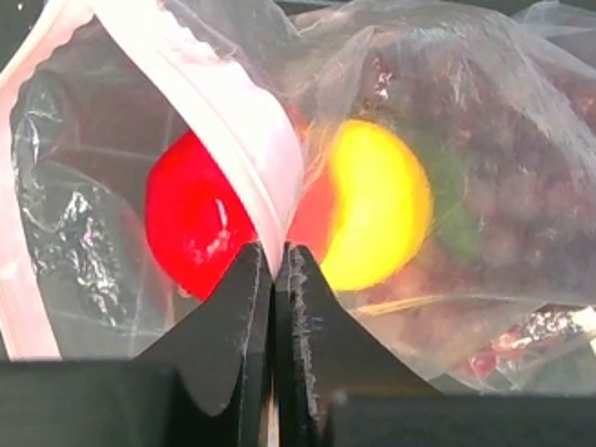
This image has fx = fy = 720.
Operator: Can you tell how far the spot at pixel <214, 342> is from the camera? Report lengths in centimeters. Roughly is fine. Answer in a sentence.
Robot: The estimated depth of the spot at pixel <214, 342> from the camera is 9 cm.
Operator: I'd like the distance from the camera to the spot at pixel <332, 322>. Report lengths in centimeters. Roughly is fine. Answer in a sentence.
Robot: The camera sees the spot at pixel <332, 322> at a depth of 10 cm.
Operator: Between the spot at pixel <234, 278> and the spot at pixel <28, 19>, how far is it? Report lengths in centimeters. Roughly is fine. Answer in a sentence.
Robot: A straight line from the spot at pixel <28, 19> to the spot at pixel <234, 278> would be 42 cm long.
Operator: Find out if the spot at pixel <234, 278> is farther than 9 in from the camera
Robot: No
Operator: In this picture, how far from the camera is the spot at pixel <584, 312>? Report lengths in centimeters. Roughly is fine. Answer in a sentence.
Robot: From the viewpoint of this photo, the spot at pixel <584, 312> is 37 cm away.
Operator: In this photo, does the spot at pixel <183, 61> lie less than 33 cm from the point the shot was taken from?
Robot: Yes
